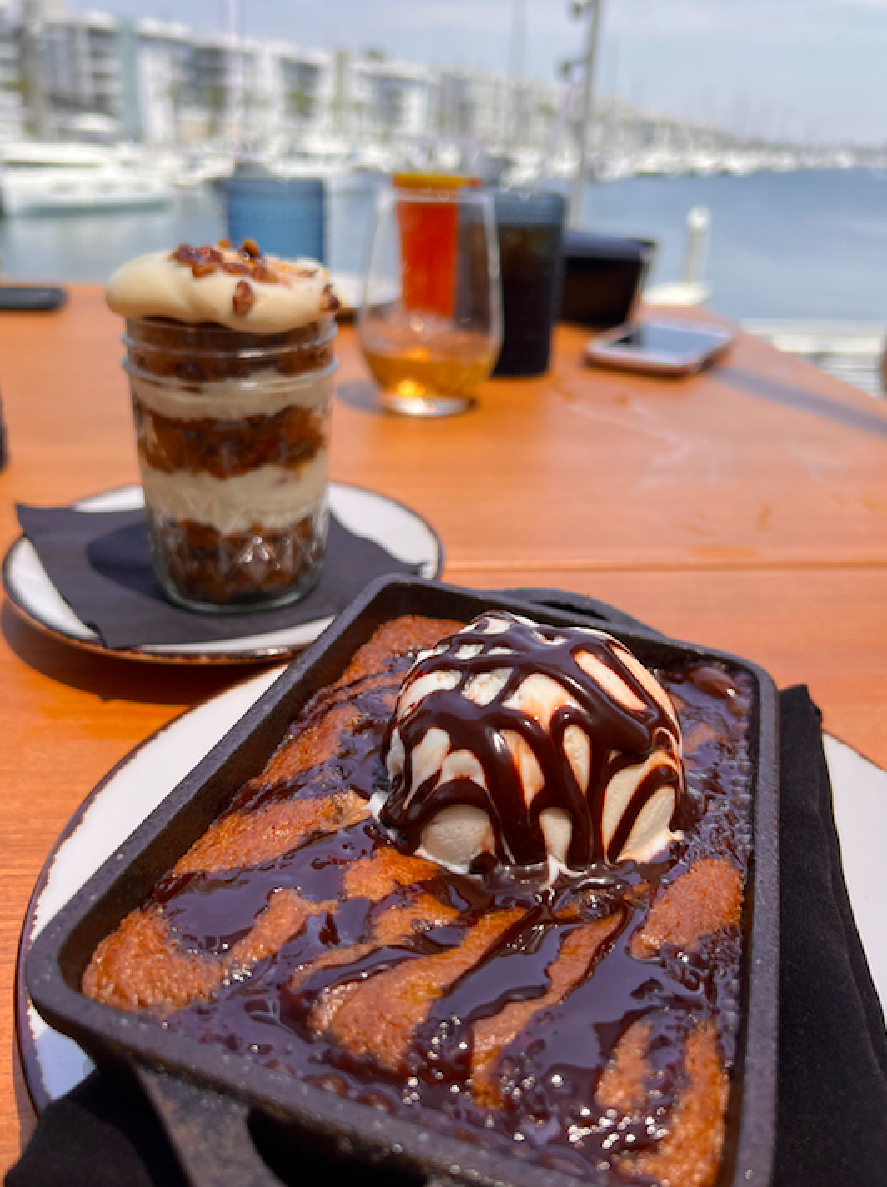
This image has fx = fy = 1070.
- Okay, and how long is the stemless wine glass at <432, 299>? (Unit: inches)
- 5.2 inches
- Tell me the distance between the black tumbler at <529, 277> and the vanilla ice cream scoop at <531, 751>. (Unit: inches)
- 18.0 inches
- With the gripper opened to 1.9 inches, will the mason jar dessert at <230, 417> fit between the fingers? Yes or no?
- no
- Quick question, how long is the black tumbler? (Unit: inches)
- 4.3 inches
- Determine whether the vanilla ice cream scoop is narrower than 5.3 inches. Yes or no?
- yes
